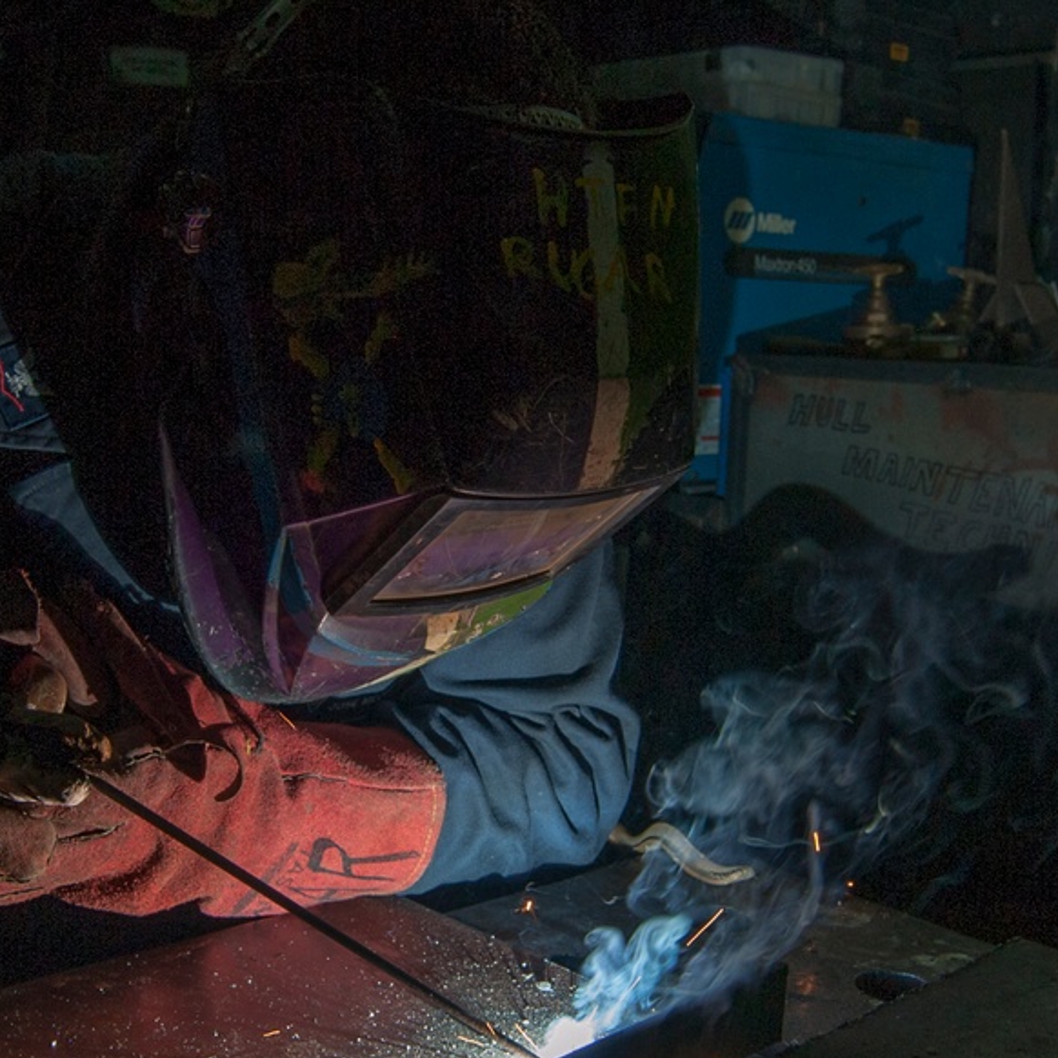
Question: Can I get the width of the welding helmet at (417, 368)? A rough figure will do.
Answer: 10 inches

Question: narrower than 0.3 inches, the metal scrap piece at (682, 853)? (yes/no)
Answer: no

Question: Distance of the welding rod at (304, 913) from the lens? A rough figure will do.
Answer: 34 inches

